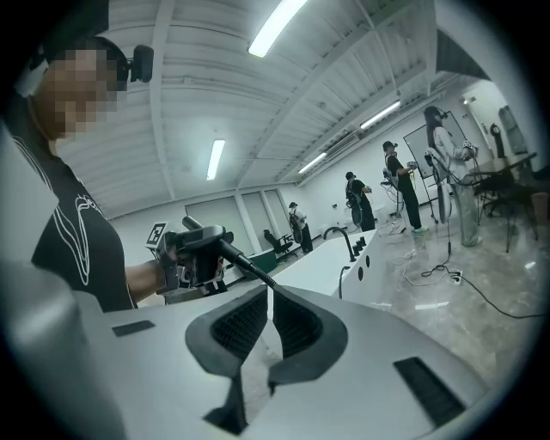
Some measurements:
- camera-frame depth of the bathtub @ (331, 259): 112 centimeters
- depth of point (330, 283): 72 centimeters
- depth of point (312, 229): 545 centimeters
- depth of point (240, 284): 314 centimeters
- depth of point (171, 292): 20 centimeters
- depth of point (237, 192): 414 centimeters
